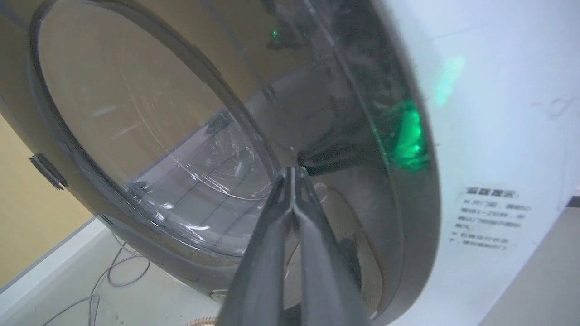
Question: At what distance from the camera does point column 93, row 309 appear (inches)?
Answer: 24 inches

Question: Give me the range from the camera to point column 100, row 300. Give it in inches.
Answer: 25 inches

